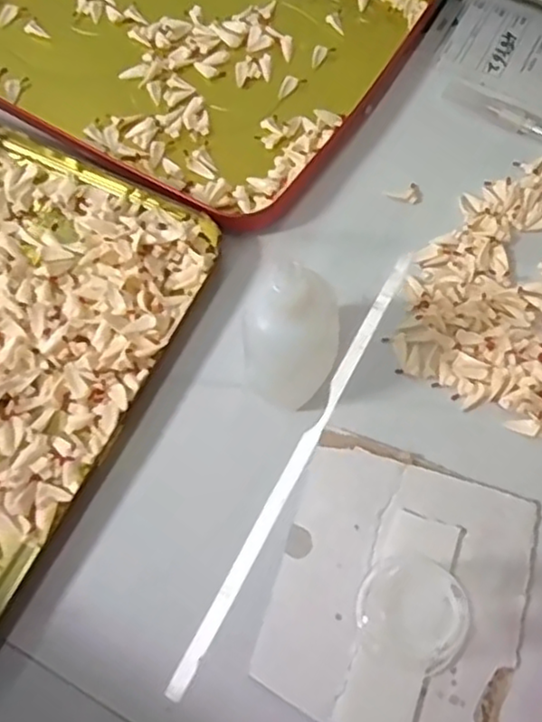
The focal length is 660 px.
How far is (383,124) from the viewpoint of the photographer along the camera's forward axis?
0.327 metres

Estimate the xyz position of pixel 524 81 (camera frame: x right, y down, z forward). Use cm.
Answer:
(13.8, -15.3, 33.3)

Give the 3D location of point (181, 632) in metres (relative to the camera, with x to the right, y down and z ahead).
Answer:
(-0.030, 0.094, 0.255)

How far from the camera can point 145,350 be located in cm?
28.0

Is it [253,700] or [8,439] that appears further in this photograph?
[8,439]

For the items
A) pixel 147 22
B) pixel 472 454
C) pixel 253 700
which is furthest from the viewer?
pixel 147 22

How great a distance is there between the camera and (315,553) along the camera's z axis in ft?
0.851

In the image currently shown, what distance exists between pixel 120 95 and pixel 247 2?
0.097 meters

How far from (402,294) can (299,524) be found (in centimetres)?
10.7

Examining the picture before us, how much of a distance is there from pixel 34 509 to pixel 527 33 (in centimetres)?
34.3

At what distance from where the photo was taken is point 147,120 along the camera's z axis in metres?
0.327

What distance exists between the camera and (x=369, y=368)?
0.934 ft

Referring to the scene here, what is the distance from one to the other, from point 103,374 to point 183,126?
0.445 ft

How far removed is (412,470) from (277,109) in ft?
0.636

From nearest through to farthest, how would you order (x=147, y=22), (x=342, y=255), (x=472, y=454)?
(x=472, y=454) → (x=342, y=255) → (x=147, y=22)

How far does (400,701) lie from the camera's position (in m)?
0.239

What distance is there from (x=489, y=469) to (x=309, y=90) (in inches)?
8.29

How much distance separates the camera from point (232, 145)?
324mm

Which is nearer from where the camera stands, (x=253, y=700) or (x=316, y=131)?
(x=253, y=700)

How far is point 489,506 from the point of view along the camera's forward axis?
0.856 ft

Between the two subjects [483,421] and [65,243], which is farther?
[65,243]

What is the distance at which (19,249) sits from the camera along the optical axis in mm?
306

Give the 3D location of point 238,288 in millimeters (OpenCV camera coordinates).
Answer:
(-14, -34, 301)
